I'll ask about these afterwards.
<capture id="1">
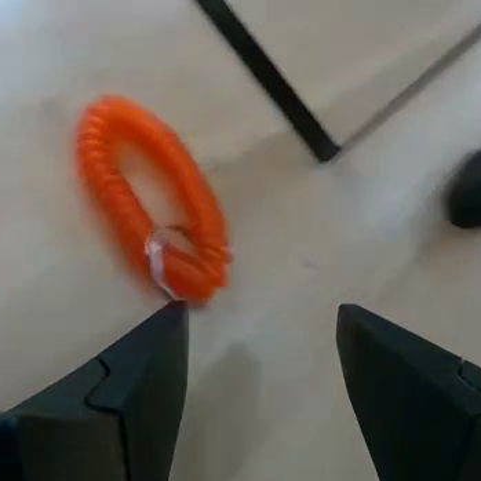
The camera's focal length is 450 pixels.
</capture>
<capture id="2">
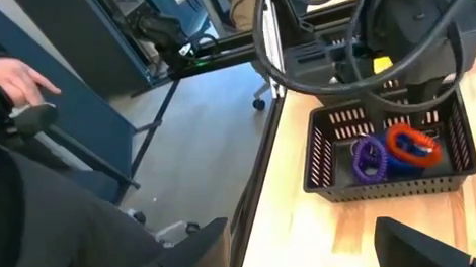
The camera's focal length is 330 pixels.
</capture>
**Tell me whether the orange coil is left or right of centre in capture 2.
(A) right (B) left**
A

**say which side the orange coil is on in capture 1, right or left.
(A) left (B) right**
A

